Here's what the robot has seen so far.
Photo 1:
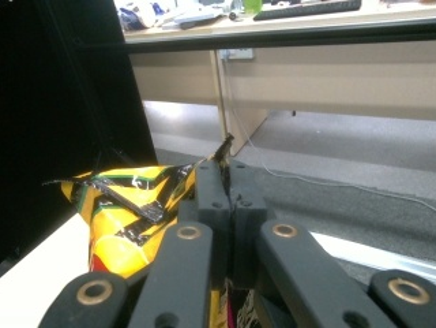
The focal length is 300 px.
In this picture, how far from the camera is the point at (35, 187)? 121.8 cm.
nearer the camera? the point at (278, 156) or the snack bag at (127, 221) The snack bag at (127, 221).
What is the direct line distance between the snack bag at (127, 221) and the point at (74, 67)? 128.2 cm.
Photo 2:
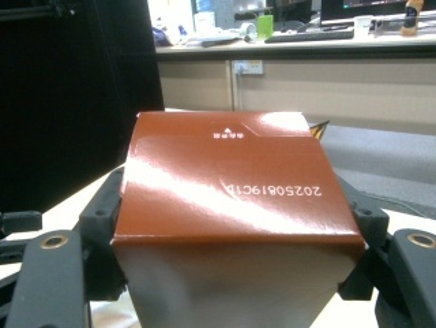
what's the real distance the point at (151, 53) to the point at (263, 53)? 54.5 cm.
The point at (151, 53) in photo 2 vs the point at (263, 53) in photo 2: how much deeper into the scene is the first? 24.8 cm.
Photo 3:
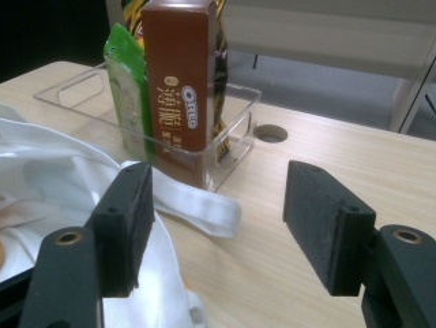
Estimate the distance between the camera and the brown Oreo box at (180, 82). 25.1 cm.
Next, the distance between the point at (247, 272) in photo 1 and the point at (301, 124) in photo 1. 197.6 cm.
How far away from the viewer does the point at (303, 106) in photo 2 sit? 161.0 cm.
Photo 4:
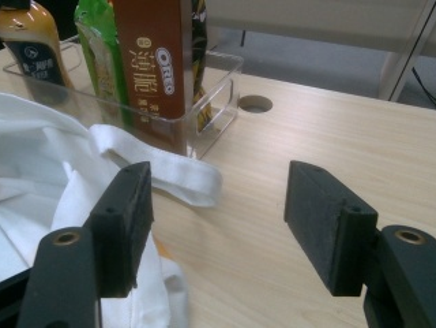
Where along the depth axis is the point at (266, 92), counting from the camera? 45.4 cm.
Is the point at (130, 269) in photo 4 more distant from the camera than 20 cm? No.
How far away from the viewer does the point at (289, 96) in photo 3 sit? 190.0 cm.
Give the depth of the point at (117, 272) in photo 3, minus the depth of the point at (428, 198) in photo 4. -23.6 cm.
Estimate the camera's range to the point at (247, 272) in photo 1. 8.3 cm.
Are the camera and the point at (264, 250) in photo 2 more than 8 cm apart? No.
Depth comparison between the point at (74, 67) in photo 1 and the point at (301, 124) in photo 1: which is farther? The point at (301, 124) in photo 1.
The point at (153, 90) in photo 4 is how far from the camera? 26.0 cm.
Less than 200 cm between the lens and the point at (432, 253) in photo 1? Yes.
